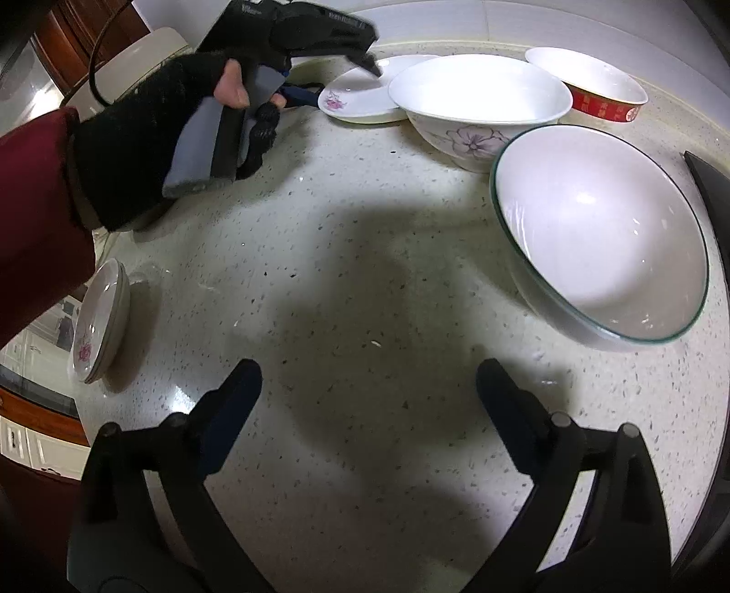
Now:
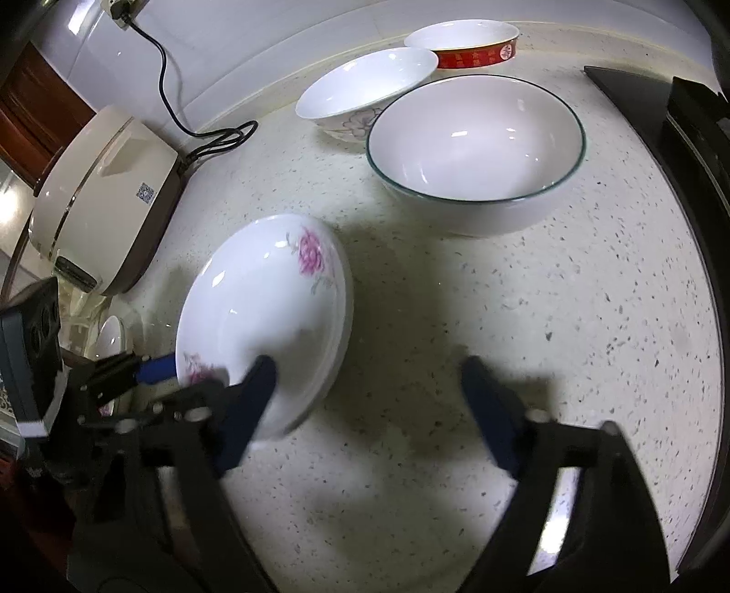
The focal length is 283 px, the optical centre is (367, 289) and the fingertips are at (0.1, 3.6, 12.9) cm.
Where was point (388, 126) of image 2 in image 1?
[518, 158]
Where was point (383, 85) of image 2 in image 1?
[502, 103]
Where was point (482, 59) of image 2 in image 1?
[608, 112]
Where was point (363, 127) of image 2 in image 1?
[469, 145]
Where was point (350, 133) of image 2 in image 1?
[449, 143]
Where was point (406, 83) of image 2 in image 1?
[535, 113]
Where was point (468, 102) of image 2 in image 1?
[610, 171]
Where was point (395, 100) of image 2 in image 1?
[526, 131]
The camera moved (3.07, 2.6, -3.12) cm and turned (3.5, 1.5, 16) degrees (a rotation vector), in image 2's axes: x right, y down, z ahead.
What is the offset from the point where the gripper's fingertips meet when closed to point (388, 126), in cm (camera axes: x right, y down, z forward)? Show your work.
Same point in image 1: (518, 158)
Lens distortion: too large to triangulate
Depth ≈ 13.1 cm
Right of the camera ≈ 1.1 cm
Down from the camera ≈ -8.6 cm
Offset = (right, down, depth) − fingertips = (1.1, -8.6, 13.1) − (0.1, 3.6, 12.9) = (1.0, -12.2, 0.2) cm
Is that point where the fingertips would close? no
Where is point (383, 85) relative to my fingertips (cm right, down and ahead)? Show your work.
Same point in image 1: (502, 103)
Lens distortion: too large to triangulate
Depth ≈ 17.6 cm
Right of the camera ≈ 1.2 cm
Down from the camera ≈ -15.7 cm
Offset = (right, down, depth) − fingertips = (1.2, -15.7, 17.6) − (0.1, 3.6, 12.9) = (1.1, -19.3, 4.7) cm
Is that point where the fingertips would close? no
